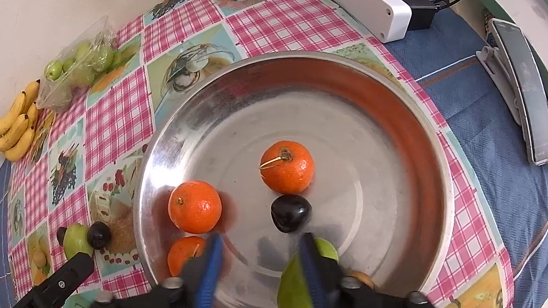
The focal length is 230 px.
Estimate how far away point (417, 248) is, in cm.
12.3
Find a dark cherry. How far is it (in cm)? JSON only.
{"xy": [290, 213], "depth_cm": 14.4}
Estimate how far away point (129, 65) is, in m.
0.268
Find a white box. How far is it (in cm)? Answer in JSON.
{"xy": [367, 5], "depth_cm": 17.1}
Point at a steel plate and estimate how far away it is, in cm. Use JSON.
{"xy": [394, 132], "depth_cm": 15.2}
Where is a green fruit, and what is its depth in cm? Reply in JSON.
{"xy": [297, 292], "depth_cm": 12.4}
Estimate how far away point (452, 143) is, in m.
0.147
